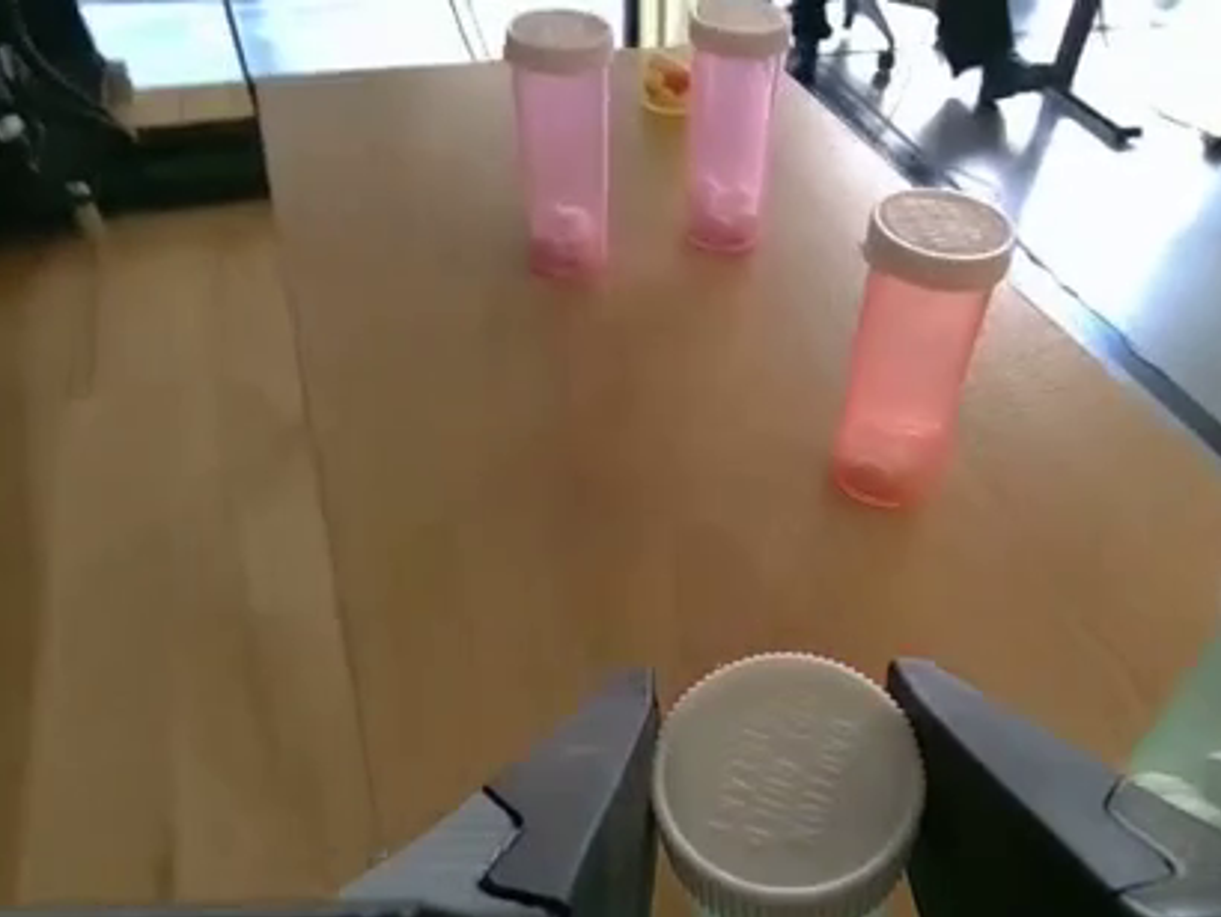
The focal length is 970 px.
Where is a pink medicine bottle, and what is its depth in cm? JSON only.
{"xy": [737, 192], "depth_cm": 27.0}
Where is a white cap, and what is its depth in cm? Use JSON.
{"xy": [787, 772], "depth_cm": 8.9}
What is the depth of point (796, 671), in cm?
9.6
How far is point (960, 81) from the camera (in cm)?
288.8
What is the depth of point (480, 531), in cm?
19.9
